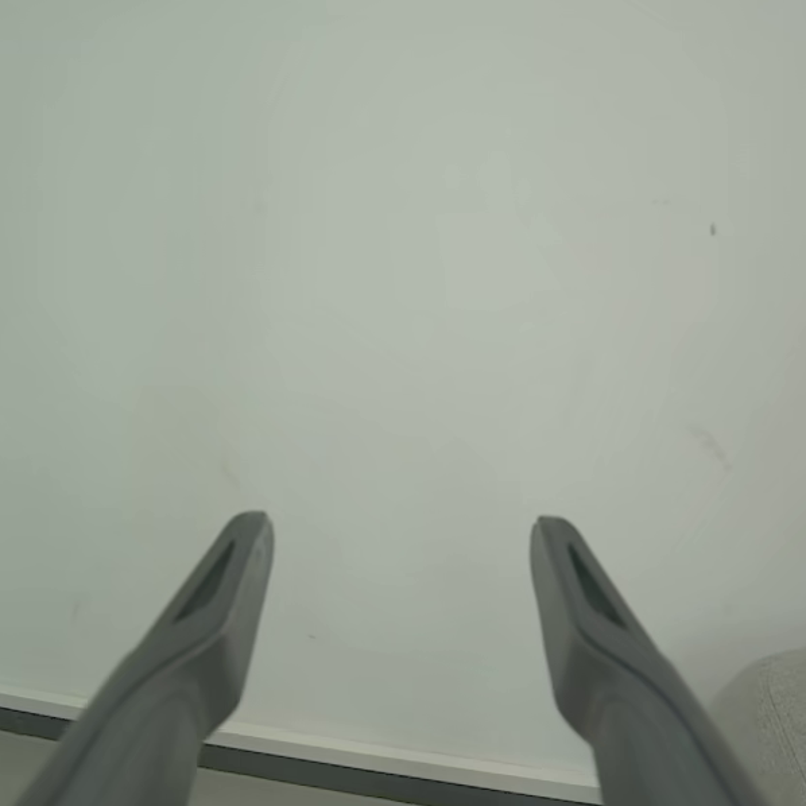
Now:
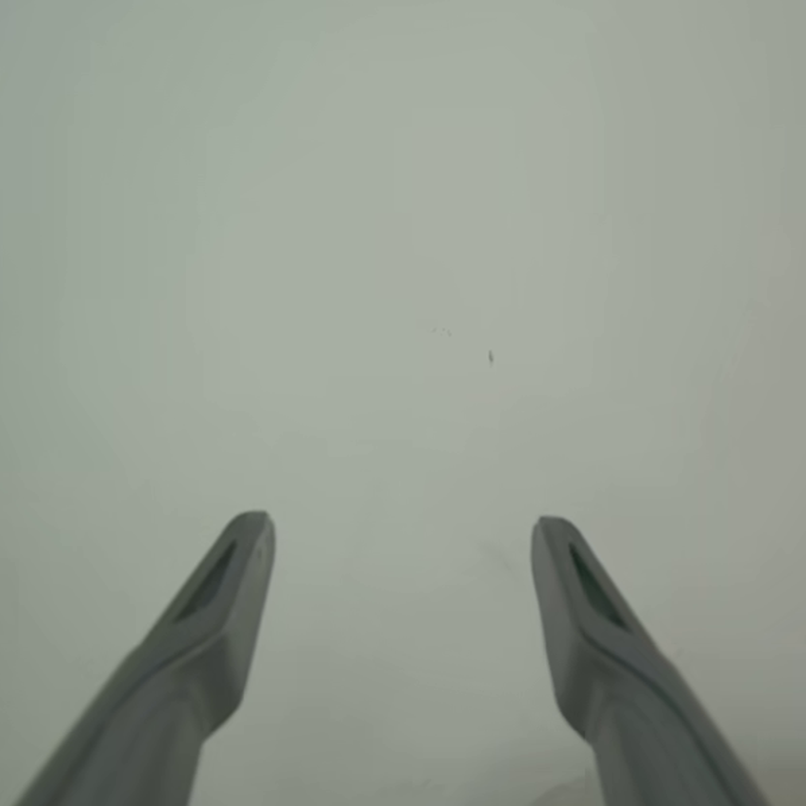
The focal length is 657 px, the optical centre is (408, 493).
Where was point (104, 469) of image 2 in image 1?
[314, 360]
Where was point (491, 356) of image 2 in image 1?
[689, 233]
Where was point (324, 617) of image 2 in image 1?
[511, 498]
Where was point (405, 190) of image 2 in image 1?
[605, 65]
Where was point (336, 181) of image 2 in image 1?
[535, 62]
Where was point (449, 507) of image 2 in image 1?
[638, 390]
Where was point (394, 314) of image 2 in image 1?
[590, 195]
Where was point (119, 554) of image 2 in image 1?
[327, 438]
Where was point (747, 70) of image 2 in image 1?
out of view
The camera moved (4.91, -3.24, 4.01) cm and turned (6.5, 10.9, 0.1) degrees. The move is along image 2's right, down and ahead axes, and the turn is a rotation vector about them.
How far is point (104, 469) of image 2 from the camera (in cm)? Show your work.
In image 1: (314, 360)
Lens distortion: small
Without the rotation = (314, 360) rotated by (-6.5, -10.9, -0.1) degrees = (184, 432)
Parallax in x = 184 - 104 = 80 px
Pixels from centre = 184 - 408 = -224 px
Depth = (focal length · move right - pixels from centre · move ahead) / parallax = (657 · 4.91 - (-224) · 4.01) / 80 = (3225.87 - (-898.24)) / 80 = 4124.11 / 80 = 51.6 cm
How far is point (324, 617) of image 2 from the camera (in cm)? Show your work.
In image 1: (511, 498)
Lens distortion: small
Without the rotation = (511, 498) rotated by (-6.5, -10.9, -0.1) degrees = (385, 573)
Parallax in x = 385 - 324 = 61 px
Pixels from centre = 385 - 408 = -23 px
Depth = (focal length · move right - pixels from centre · move ahead) / parallax = (657 · 4.91 - (-23) · 4.01) / 61 = (3225.87 - (-92.23)) / 61 = 3318.1 / 61 = 54.4 cm
